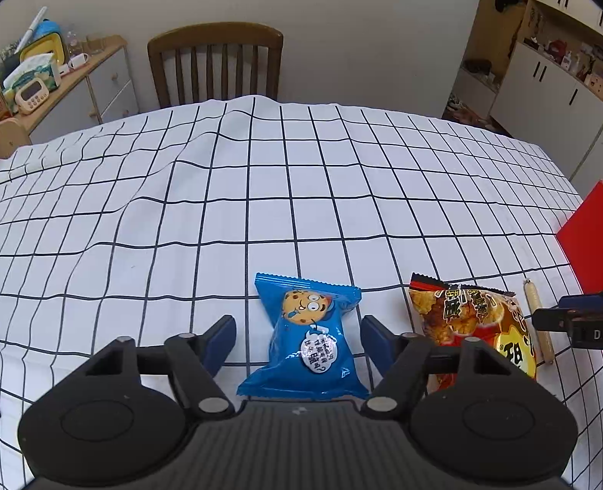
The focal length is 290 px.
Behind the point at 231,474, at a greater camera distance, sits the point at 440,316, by 11.4 centimeters.
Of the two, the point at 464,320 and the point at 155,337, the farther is the point at 155,337.
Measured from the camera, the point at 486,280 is 21.6 centimeters away.
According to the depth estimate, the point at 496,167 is 33.4 centimeters from the camera.
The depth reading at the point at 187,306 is 18.2 centimeters.
